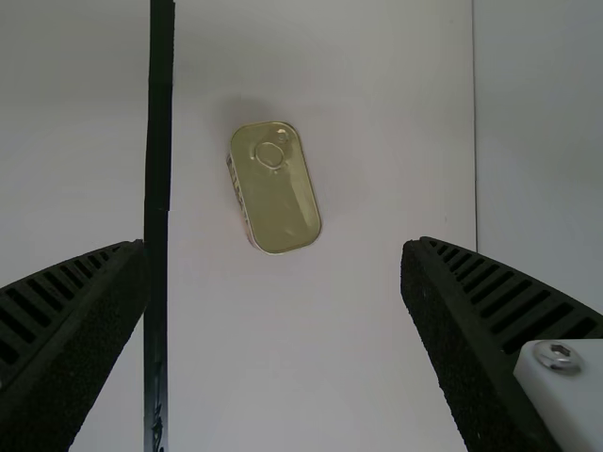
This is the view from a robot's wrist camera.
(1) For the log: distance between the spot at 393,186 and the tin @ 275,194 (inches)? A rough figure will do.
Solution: ~5in
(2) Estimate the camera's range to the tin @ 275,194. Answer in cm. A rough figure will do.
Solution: ~28cm
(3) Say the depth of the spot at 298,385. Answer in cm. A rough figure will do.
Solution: ~33cm
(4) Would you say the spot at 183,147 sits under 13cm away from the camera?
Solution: no
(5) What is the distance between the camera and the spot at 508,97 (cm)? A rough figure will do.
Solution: ~35cm
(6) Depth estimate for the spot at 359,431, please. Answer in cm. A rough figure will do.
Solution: ~34cm
